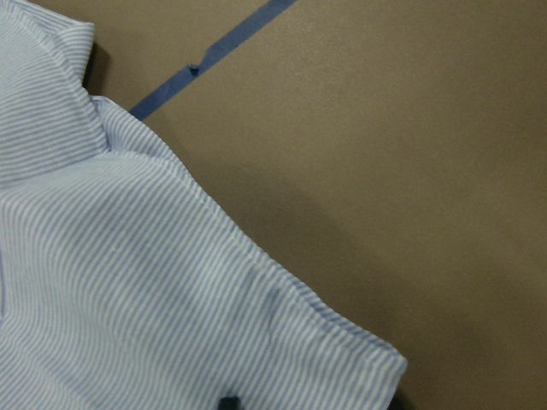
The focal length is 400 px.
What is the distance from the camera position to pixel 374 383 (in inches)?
5.20

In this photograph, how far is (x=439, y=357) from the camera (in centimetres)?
14.6

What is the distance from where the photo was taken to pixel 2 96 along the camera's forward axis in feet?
0.60

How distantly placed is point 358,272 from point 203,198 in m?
0.07

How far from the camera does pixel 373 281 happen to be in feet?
0.52

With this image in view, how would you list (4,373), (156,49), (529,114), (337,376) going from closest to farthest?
1. (337,376)
2. (529,114)
3. (4,373)
4. (156,49)

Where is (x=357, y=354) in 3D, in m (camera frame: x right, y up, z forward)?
(0.029, -0.052, 0.136)

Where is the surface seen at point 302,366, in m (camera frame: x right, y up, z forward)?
(0.010, -0.057, 0.139)

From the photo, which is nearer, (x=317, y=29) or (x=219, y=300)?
(x=219, y=300)

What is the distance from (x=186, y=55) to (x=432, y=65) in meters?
0.12

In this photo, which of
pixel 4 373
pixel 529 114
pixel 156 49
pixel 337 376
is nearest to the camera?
pixel 337 376

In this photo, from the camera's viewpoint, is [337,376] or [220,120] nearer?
[337,376]

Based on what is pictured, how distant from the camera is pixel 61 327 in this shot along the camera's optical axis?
15.9cm

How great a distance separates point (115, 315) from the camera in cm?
14.3

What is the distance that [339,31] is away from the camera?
183 mm

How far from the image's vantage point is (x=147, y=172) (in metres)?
0.16

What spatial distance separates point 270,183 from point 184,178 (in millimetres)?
38

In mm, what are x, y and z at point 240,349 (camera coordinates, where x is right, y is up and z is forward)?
(-12, -53, 143)

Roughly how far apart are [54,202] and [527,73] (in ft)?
0.64

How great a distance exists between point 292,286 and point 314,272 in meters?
0.02

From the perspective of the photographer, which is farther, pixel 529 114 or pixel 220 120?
pixel 220 120

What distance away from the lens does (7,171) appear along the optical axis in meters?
0.17
